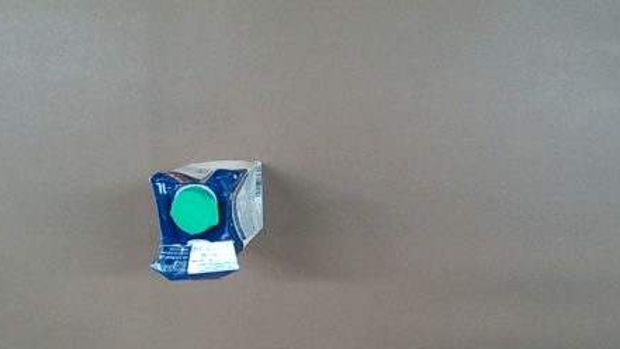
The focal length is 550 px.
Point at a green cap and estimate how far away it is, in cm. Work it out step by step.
Position in the image: (193, 208)
Edges: (194, 185), (194, 234)
Size in the image = 234 − 185 = 49 px
Physical size ≈ 3.4 cm
Distance from the camera = focal length × physical size / size in the image = 550 × 3.4 / 49 = 38.2 cm
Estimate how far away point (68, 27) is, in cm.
53.7
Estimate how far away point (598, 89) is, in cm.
54.5
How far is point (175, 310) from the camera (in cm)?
59.4
